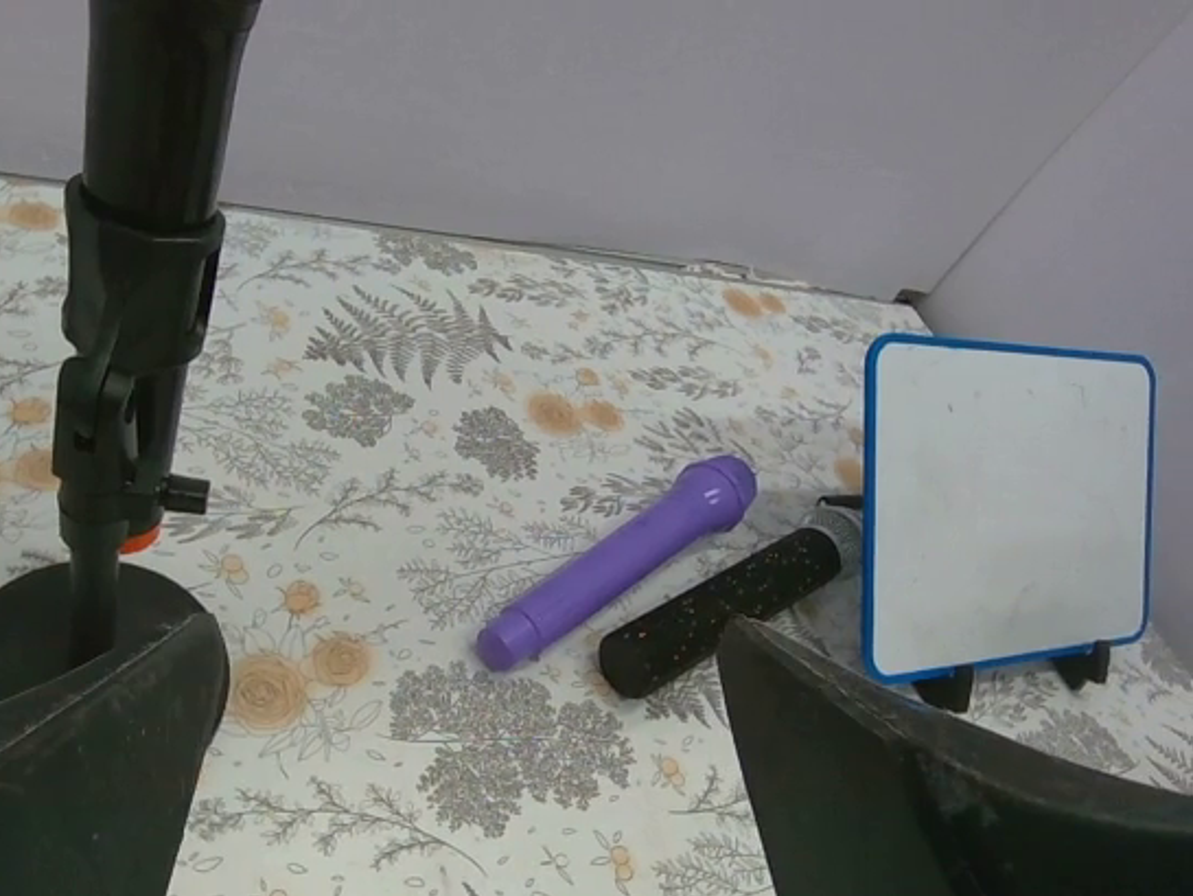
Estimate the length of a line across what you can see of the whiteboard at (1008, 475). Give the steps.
Real span ≈ 20.8 cm
Opposite edges: (1006, 662), (1010, 344)
Span in pixels = √((1010 - 1006)² + (662 - 344)²) = 318 px
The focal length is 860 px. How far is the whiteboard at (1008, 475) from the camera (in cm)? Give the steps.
Depth = focal length · real span / span in pixels = 860 · 20.8 / 318 = 56.3 cm
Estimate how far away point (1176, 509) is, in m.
0.724
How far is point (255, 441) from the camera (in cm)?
48.6
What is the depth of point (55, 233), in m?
0.528
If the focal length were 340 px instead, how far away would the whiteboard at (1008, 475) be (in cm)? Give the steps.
Depth = focal length · real span / span in pixels = 340 · 20.8 / 318 = 22.2 cm
